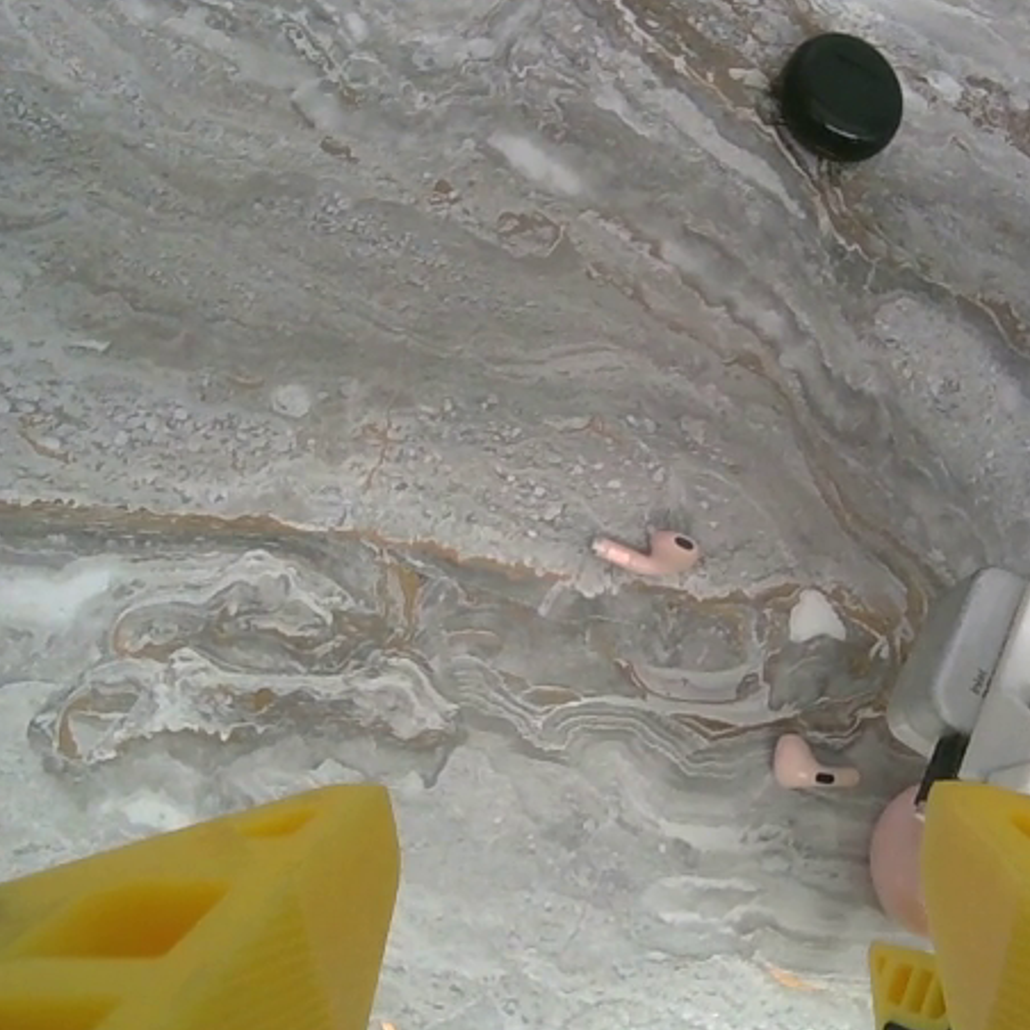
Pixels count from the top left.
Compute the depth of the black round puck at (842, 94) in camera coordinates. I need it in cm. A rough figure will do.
About 33 centimeters.
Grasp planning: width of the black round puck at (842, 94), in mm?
About 49 millimeters.
